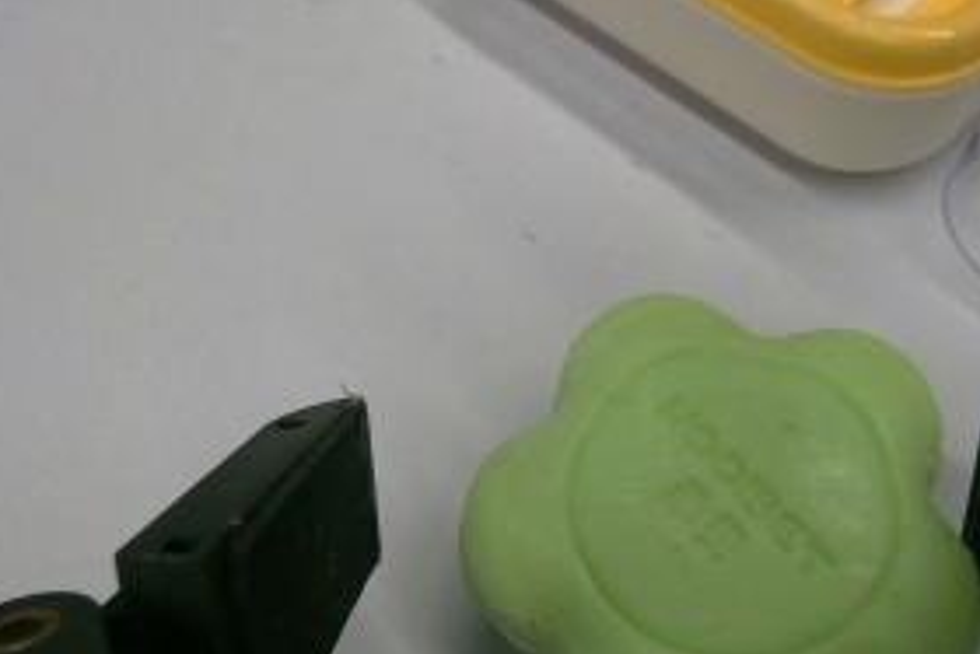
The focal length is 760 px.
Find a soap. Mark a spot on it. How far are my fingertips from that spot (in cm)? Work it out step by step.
Where the fingertips would meet: pixel (664, 456), depth ≈ 11.2 cm
Soap: pixel (722, 540), depth ≈ 8.5 cm
Forward = object depth − fingertip depth = 8.5 − 11.2 = -2.7 cm
Right of the fingertips ≈ 0.4 cm
Down from the fingertips ≈ 0.8 cm
Total distance = √(forward² + right² + down²) = √((-2.7)² + 0.4² + 0.8²) = 2.8 cm
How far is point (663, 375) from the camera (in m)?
0.095
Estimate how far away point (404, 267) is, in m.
0.145
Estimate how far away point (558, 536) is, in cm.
8.7
